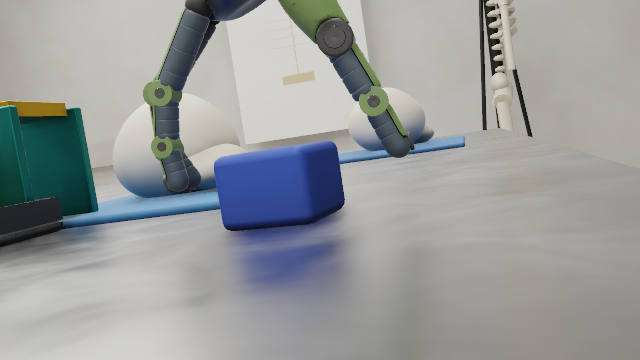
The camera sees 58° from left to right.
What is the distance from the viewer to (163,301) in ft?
0.64

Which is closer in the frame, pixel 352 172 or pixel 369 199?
pixel 369 199

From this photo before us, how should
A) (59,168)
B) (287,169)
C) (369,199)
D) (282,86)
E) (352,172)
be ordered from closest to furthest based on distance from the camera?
(287,169) → (369,199) → (59,168) → (352,172) → (282,86)

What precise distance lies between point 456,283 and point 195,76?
4695mm

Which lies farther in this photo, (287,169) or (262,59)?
(262,59)

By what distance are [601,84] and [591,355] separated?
432.1cm

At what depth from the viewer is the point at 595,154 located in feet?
13.10

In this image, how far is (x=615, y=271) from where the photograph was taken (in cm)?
15.2

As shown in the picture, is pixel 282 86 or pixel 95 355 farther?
pixel 282 86

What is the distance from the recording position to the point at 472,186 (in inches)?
15.15

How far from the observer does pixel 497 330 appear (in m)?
0.12

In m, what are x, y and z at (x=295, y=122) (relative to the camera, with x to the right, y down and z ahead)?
(-0.186, -0.437, 4.380)

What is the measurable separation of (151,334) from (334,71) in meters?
4.20

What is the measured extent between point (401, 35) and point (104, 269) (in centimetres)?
416.1

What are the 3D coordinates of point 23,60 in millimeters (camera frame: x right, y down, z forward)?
(-2590, -1044, 5036)

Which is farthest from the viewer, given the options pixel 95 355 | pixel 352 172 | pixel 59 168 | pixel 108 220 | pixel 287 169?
pixel 352 172

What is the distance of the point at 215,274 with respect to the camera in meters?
0.23

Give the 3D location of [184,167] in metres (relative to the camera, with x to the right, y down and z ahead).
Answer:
(-0.084, -0.008, 0.357)

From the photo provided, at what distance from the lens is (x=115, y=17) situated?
4777 mm

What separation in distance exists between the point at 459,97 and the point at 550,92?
2.025 feet

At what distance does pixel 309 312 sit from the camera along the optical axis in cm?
15.7

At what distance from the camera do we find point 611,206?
24.2cm

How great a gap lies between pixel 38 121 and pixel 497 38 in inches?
115.87
